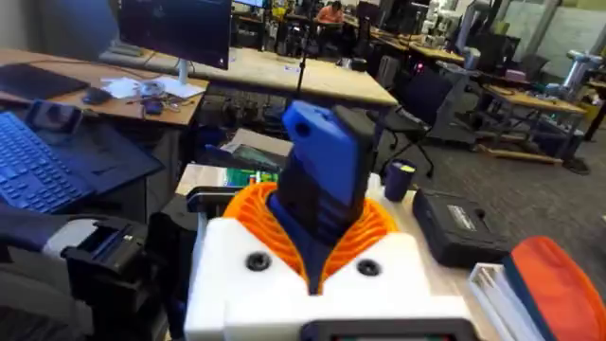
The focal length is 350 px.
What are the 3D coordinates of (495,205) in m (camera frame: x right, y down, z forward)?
(1.520, 0.317, 2.793)

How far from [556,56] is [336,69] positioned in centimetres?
351.2

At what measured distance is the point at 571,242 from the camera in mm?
2519

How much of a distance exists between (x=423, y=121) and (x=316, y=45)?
2.246m

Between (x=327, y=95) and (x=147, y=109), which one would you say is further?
(x=327, y=95)

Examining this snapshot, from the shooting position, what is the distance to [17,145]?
0.770 m

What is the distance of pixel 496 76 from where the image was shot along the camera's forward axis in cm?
405.2

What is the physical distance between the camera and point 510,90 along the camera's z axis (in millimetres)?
3986

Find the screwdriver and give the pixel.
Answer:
[317, 180]

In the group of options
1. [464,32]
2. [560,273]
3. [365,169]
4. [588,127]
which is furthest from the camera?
[588,127]

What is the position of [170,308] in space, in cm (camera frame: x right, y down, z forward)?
(-13.5, 14.2, 34.4)

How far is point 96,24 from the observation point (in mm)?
2176

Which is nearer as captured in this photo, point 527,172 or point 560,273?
point 560,273

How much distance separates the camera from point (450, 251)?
2.389 ft

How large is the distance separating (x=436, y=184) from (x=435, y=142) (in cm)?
99.3

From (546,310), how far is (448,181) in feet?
8.425

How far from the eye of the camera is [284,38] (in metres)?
3.162

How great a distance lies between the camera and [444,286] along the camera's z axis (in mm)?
677
